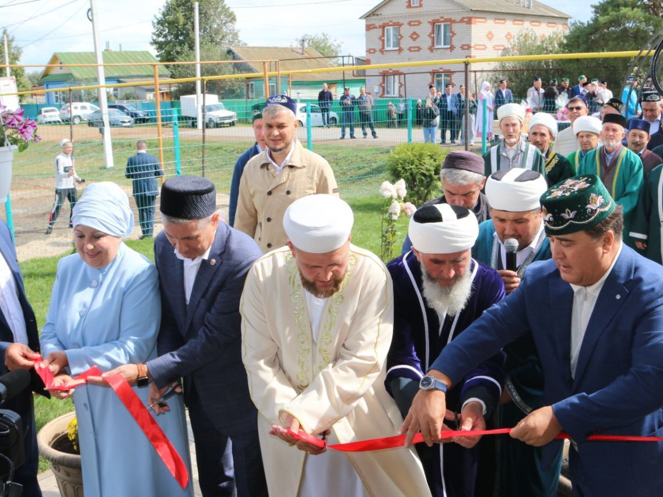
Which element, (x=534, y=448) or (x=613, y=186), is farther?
(x=613, y=186)

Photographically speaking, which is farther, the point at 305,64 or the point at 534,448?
the point at 305,64

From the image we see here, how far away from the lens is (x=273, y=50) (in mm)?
71769

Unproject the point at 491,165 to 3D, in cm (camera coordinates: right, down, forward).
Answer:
(140, -73, 633)

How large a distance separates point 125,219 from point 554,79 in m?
23.5

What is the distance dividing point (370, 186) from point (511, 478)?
40.3 feet

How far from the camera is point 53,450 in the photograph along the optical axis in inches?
154

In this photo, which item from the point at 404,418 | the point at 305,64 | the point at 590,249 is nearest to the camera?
the point at 590,249

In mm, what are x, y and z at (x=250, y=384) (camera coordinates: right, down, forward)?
(-353, 593, 3112)

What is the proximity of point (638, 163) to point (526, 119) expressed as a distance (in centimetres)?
364

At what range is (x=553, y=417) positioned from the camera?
8.46ft

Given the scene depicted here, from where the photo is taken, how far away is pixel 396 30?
171ft

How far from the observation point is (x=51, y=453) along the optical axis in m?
3.87

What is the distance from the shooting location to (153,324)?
3524 mm

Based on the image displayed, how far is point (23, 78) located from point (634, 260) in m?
63.4

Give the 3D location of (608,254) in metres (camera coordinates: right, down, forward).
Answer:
(0.98, 0.02, 2.55)

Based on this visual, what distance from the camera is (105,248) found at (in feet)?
11.1

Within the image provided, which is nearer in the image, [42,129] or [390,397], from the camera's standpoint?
[390,397]

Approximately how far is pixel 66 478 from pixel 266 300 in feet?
5.65

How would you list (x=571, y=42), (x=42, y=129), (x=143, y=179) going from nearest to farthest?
(x=143, y=179), (x=42, y=129), (x=571, y=42)

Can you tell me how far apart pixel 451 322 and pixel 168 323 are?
1431 millimetres

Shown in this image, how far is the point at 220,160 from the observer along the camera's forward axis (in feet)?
57.0

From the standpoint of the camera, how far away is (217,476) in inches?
148
